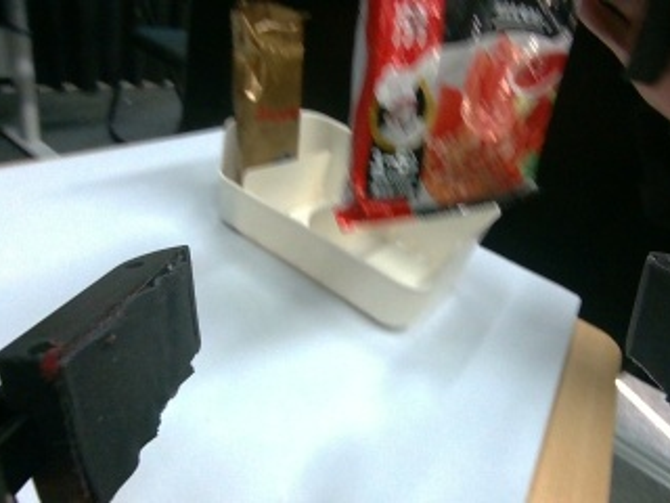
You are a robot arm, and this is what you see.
What's the range from the camera to the gold packet in cm?
Answer: 40.0cm
Point to the hanging packet, then give the depth in cm.
Answer: column 451, row 103, 23.5cm
From the viewpoint of this shot, is point column 241, row 380 under 73cm away?
Answer: yes
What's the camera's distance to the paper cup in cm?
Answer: I'd need a view that shows the paper cup, and this one doesn't.
Give a pixel on the tray, and its distance along the optical axis in cm.
Answer: column 367, row 286, 35.8cm
